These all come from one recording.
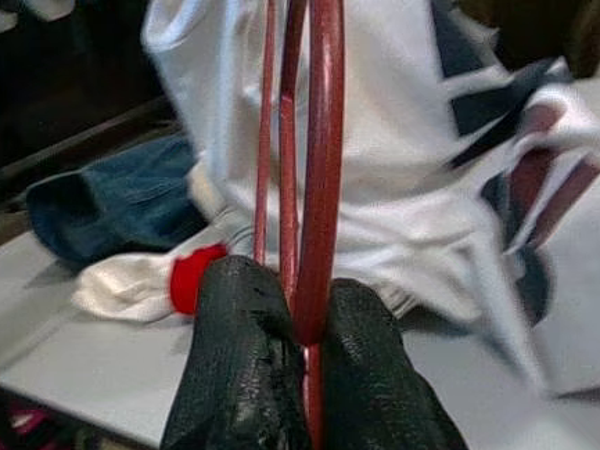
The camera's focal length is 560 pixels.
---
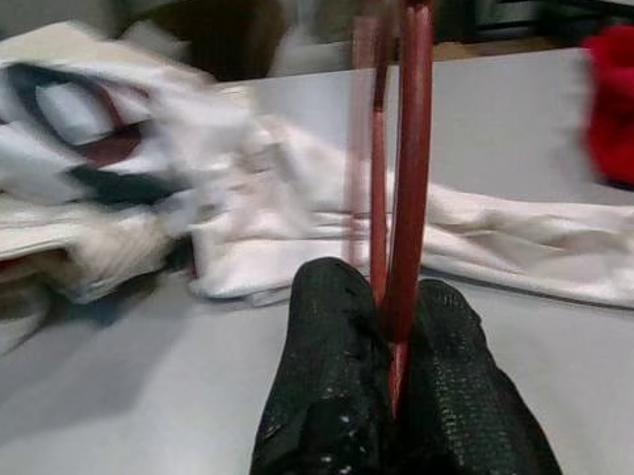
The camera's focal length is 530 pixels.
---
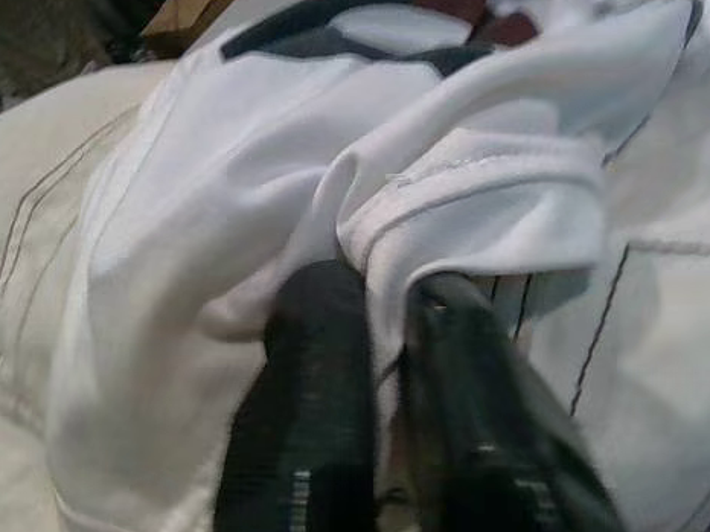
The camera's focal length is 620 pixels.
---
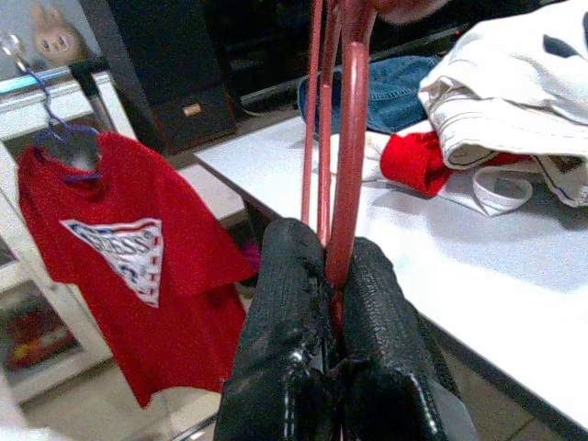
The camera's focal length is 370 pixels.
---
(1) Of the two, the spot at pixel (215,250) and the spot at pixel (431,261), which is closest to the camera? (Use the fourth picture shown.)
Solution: The spot at pixel (431,261)
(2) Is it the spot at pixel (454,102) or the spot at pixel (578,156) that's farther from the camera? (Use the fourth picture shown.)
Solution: The spot at pixel (454,102)
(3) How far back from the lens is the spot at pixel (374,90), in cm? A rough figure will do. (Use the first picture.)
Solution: Approximately 32 cm
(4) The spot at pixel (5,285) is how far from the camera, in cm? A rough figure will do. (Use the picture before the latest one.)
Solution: Approximately 21 cm
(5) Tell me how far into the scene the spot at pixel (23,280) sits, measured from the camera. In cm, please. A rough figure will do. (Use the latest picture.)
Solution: Approximately 99 cm
